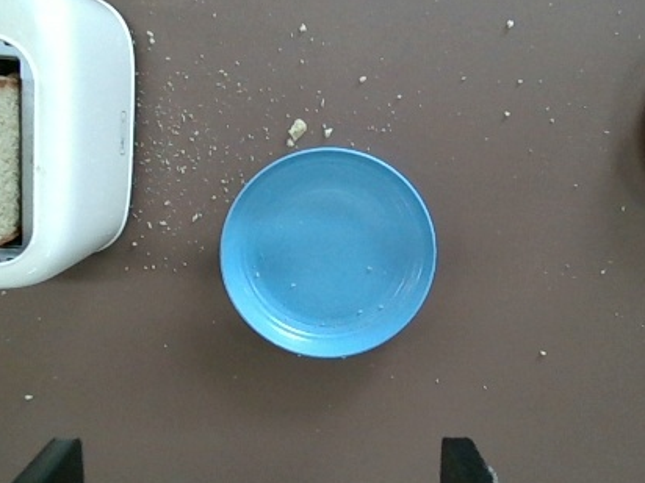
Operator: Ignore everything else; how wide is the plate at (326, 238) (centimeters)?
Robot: 19.6 centimetres
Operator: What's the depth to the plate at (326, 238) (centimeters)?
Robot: 57.3 centimetres
